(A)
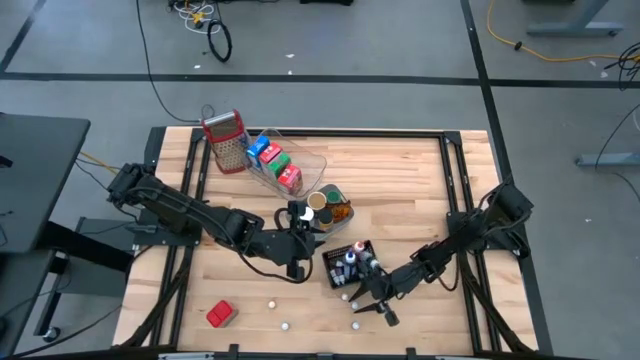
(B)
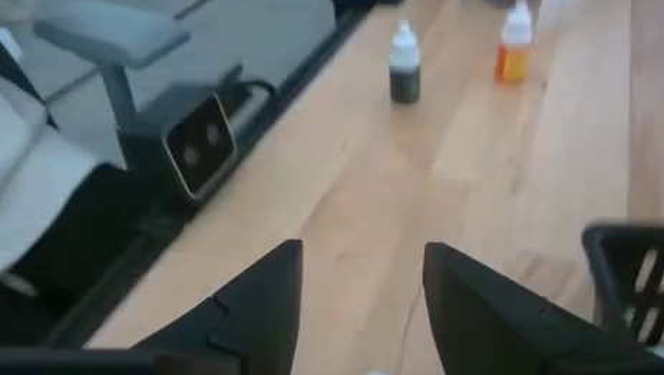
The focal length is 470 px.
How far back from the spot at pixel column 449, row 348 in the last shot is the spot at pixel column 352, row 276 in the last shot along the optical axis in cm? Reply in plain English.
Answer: Along the optical axis, the spot at pixel column 352, row 276 in the last shot is offset behind the spot at pixel column 449, row 348 in the last shot by 11.5 cm.
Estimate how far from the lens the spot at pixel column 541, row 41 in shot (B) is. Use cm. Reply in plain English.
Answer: The distance from the camera to the spot at pixel column 541, row 41 in shot (B) is 32.8 cm.
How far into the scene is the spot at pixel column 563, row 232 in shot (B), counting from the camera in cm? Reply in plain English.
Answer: The spot at pixel column 563, row 232 in shot (B) sits 20.7 cm from the camera.
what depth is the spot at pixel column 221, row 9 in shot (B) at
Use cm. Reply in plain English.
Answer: The distance between the lens and the spot at pixel column 221, row 9 in shot (B) is 239.4 cm.
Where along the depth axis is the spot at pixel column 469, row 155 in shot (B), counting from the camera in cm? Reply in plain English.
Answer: The distance between the camera and the spot at pixel column 469, row 155 in shot (B) comes out to 25.0 cm.
